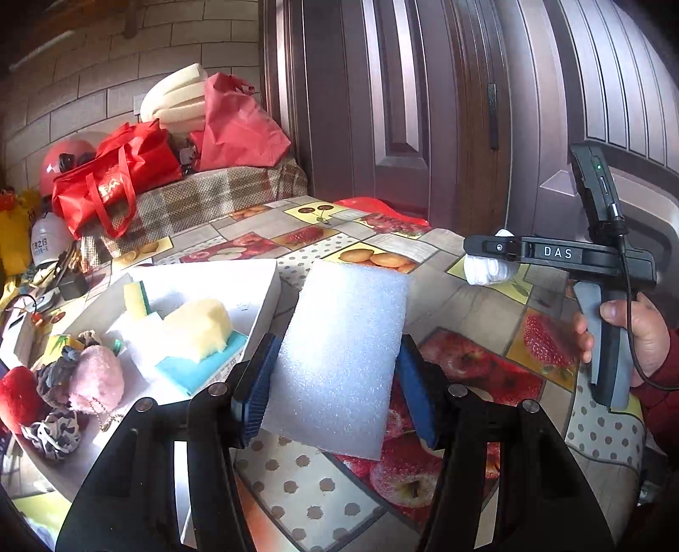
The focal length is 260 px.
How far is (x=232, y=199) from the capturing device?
2.287ft

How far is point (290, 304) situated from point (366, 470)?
199 millimetres

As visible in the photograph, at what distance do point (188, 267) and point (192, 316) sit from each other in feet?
0.521

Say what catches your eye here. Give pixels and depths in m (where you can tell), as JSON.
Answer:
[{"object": "white foam sheet", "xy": [340, 357], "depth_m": 0.104}, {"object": "white box", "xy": [263, 306], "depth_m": 0.228}, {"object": "pink plush", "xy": [98, 378]}]

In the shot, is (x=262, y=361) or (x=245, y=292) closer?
(x=262, y=361)

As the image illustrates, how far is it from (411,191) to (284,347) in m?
0.764

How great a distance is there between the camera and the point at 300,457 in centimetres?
13.8

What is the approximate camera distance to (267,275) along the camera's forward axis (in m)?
0.309

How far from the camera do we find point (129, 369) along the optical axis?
0.188 m

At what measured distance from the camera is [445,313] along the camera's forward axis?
10.19 inches

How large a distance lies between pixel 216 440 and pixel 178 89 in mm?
880

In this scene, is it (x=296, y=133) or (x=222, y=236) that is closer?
(x=222, y=236)

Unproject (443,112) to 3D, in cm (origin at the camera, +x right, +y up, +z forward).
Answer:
(28.7, 44.4, 55.7)

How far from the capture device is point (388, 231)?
1.527 feet

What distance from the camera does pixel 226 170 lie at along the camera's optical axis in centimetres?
66.1

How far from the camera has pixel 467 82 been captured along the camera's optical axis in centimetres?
37.5

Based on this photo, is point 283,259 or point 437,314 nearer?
point 437,314

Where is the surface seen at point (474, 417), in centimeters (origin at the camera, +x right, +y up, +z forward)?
(4.1, -4.1, 6.2)
